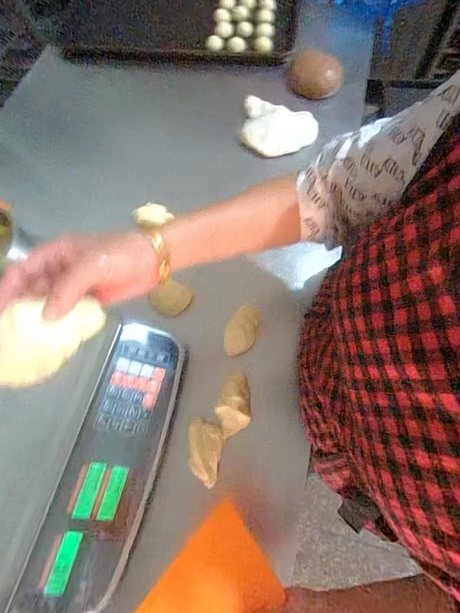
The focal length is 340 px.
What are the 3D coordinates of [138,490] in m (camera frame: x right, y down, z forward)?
(-0.114, 0.229, 0.493)

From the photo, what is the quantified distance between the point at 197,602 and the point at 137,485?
16.5 cm

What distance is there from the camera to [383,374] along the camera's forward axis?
0.773 feet

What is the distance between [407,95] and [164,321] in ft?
1.806

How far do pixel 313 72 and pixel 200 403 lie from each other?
701 mm

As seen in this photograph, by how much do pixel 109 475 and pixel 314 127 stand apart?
66.8 cm

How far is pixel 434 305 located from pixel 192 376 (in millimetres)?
463

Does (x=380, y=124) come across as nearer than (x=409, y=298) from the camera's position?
No

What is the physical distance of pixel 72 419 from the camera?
0.466 metres

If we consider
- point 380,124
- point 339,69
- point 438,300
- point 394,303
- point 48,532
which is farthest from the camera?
point 339,69

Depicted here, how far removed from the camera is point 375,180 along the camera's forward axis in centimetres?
26.0

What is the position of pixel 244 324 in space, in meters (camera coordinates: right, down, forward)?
(0.026, 0.020, 0.519)

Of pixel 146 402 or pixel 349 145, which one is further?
pixel 146 402

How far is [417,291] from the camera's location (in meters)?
0.209

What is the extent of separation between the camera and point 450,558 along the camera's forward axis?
0.210m

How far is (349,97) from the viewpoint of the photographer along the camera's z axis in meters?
0.672

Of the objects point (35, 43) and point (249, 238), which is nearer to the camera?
point (249, 238)

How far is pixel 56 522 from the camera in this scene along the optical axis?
0.451 metres

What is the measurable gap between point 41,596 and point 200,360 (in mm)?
320

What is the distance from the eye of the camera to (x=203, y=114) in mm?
927

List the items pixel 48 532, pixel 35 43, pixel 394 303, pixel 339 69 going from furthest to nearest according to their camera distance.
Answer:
pixel 35 43, pixel 339 69, pixel 48 532, pixel 394 303

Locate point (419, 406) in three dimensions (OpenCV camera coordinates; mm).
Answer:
(119, 59, 214)

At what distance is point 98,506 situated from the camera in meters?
0.471
